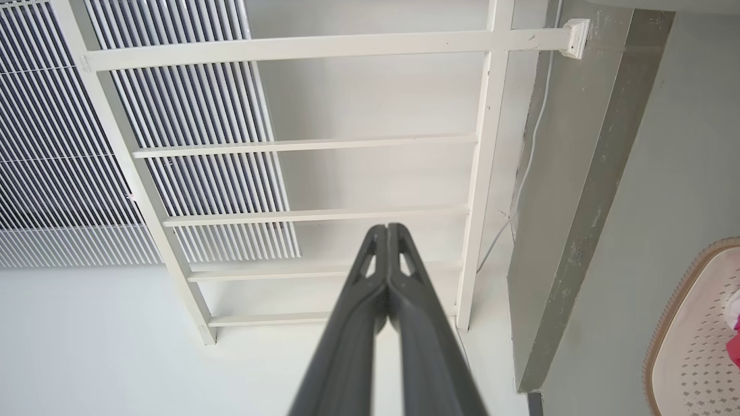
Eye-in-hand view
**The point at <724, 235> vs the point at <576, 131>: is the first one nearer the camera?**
Yes.

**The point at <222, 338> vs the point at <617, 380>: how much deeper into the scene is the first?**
43.8 cm.

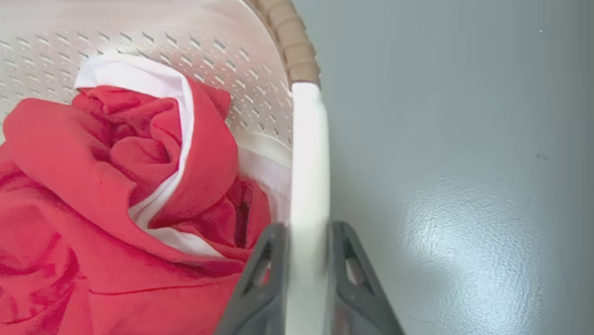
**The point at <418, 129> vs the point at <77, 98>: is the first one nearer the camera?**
No.

